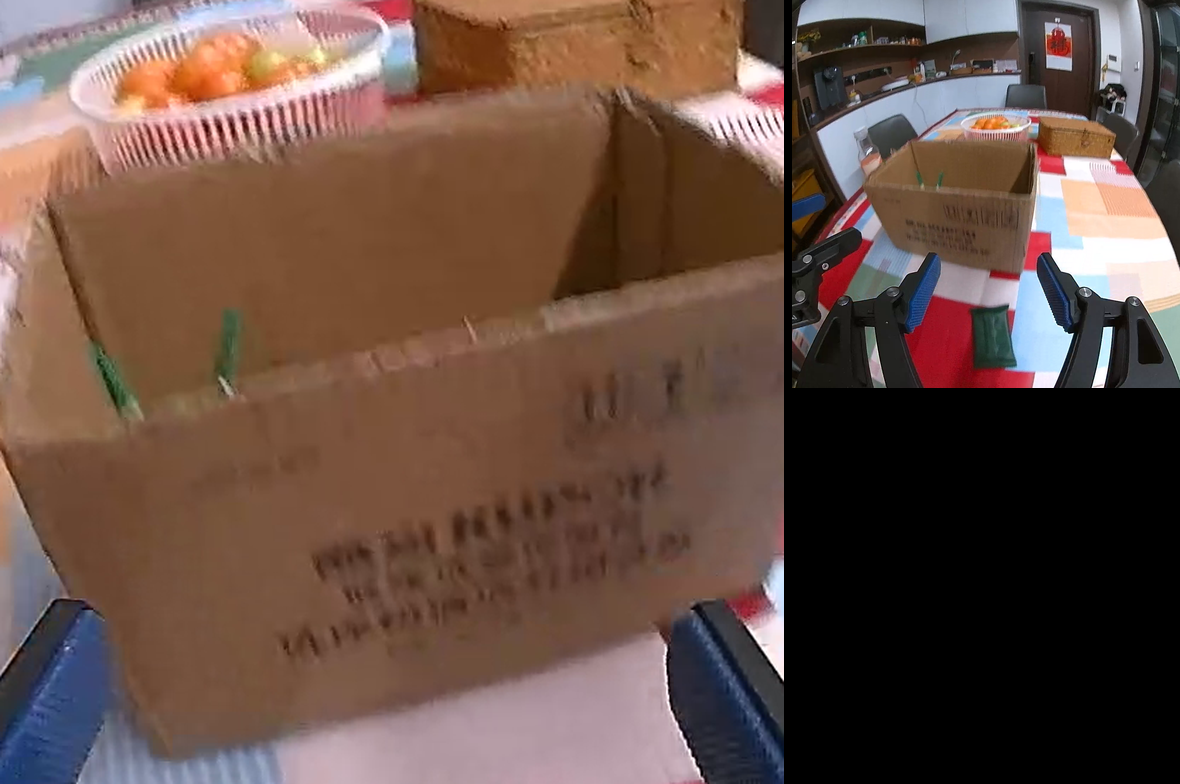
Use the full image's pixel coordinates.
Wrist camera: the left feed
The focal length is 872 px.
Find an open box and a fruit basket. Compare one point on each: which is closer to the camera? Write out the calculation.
Open box: pixel (429, 442), depth ~ 21.0 cm
Fruit basket: pixel (230, 92), depth ~ 58.4 cm
Depths: 21.0 < 58.4
Closer: open box
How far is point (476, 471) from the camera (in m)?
0.22
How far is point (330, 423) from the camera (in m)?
0.20
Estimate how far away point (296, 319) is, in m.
0.35
